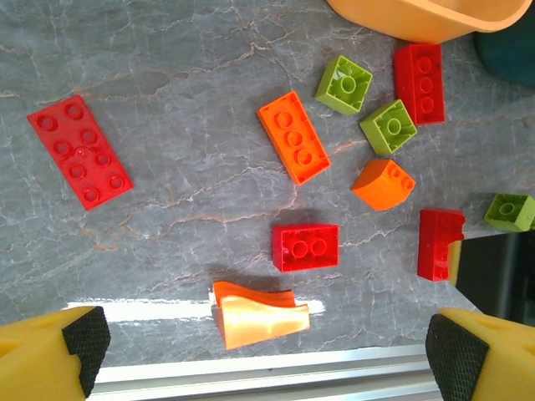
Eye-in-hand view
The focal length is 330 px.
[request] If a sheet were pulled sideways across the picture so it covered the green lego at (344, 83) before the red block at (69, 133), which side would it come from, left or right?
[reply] right
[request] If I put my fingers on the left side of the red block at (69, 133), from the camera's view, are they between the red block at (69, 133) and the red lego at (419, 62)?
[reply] no
